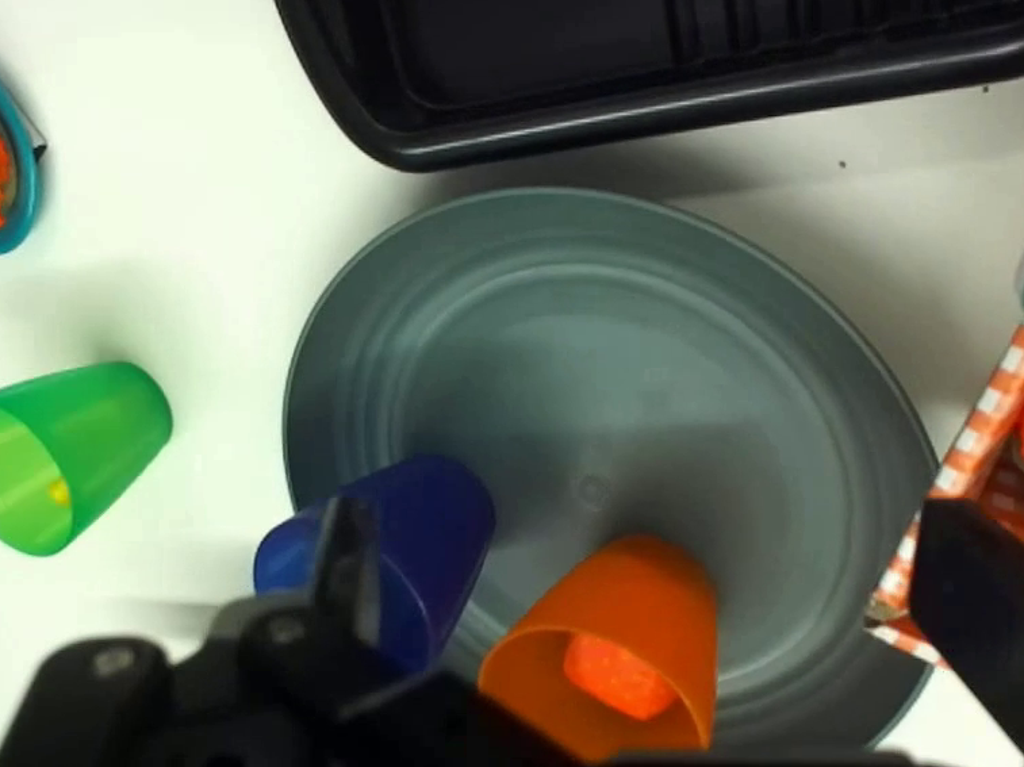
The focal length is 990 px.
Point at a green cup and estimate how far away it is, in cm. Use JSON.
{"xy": [57, 438], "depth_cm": 42.4}
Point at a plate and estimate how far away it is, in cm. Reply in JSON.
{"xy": [556, 337], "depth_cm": 36.7}
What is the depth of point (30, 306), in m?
0.509
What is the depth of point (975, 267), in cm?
29.6
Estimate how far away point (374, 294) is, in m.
0.378
